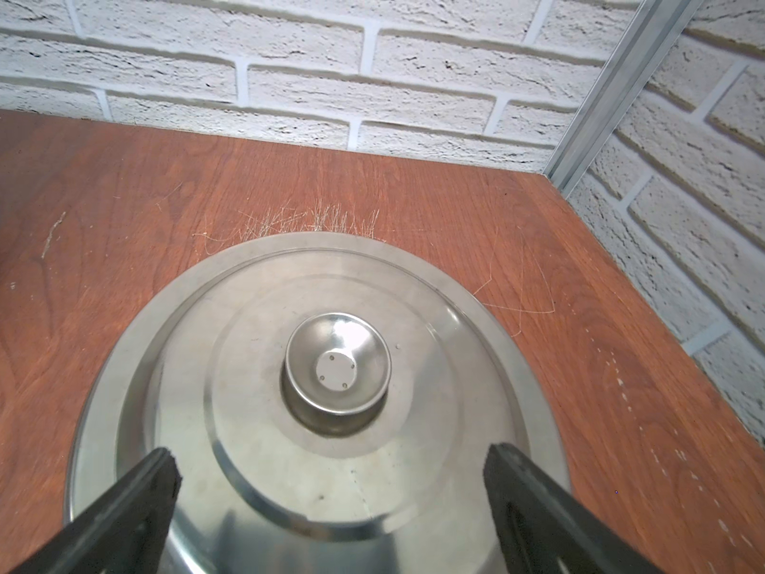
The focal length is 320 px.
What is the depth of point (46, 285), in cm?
20.8
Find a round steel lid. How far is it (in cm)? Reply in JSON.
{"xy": [332, 477], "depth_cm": 13.9}
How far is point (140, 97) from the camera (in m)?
0.372
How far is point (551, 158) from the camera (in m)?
0.433
